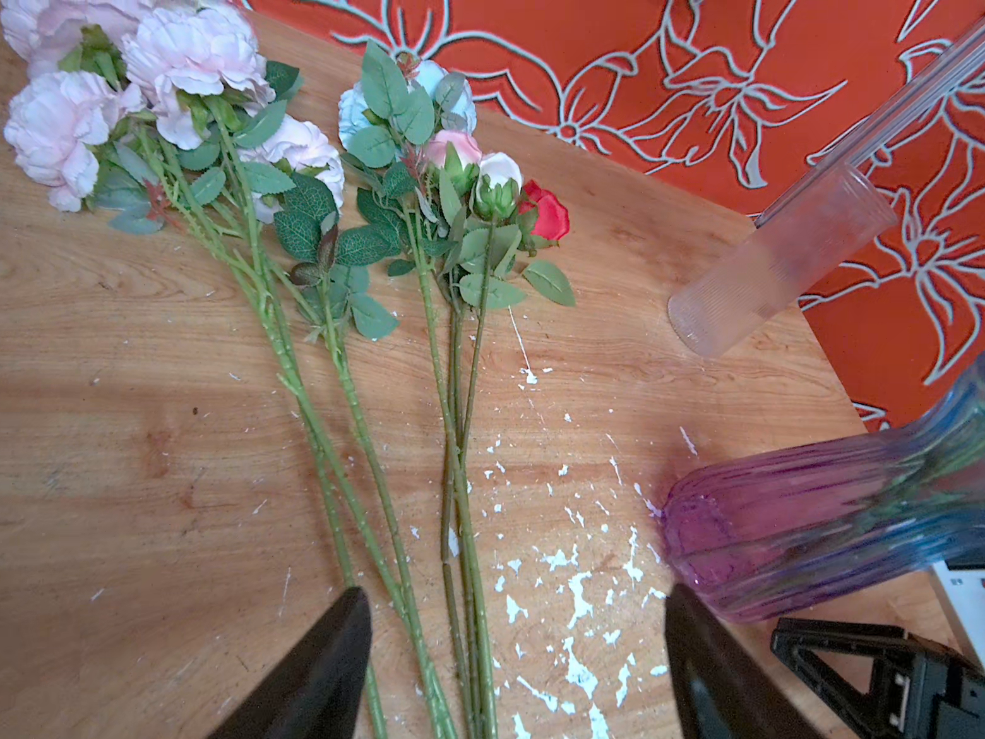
Q1. Turned a quarter turn counterclockwise, would the pale pink bloom @ [64, 112] sit above the vase @ [792, 527] in the picture?
A1. No

Q2. In the camera view, does sliding the pale pink bloom @ [64, 112] toward the red rose @ [552, 225] mean moving it right or left?
A2. Right

Q3. Seen from the camera, does reaching the vase @ [792, 527] from its left put the hand between the red rose @ [552, 225] and the vase @ [792, 527]?
A3. Yes

Q4. Reading the image line by line, starting at the top like a page of text, which of the vase @ [792, 527] or the pale pink bloom @ [64, 112] comes later?
A4. The vase

